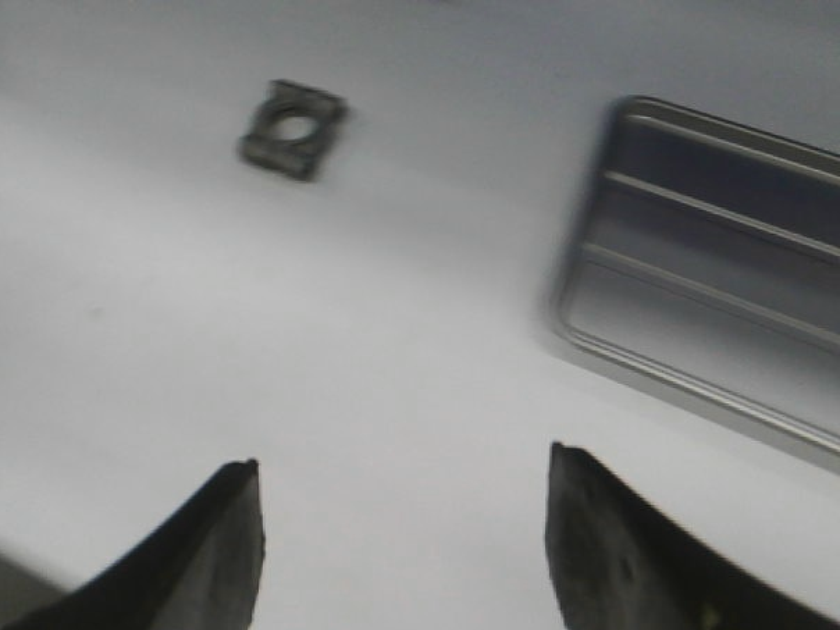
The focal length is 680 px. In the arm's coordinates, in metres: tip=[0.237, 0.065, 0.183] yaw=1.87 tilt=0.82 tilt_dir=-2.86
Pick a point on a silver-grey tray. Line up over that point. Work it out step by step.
Silver-grey tray: at (703, 284)
Going straight down, the gripper lands at: (402, 593)
Error right in the picture ≈ 0.140 m
Error up in the picture ≈ 0.129 m
Picture right, in the arm's axes = (cos(yaw), sin(yaw)) = (cos(1.87), sin(1.87)) = (-0.295, 0.956)
Picture up, in the arm's axes = (-sin(yaw), cos(yaw)) = (-0.956, -0.295)
Move = error right * picture right + error up * picture up = 0.140 * (-0.295, 0.956) + 0.129 * (-0.956, -0.295) = (-0.165, 0.096) m
Target = tip + move = (0.237, 0.065) + (-0.165, 0.096) = (0.072, 0.161) m
Distance to move = sqrt((-0.165)^2 + 0.096^2) = 0.191 m
Lined up to begin with (within 0.02 m)? 0.191 >= 0.02, so no
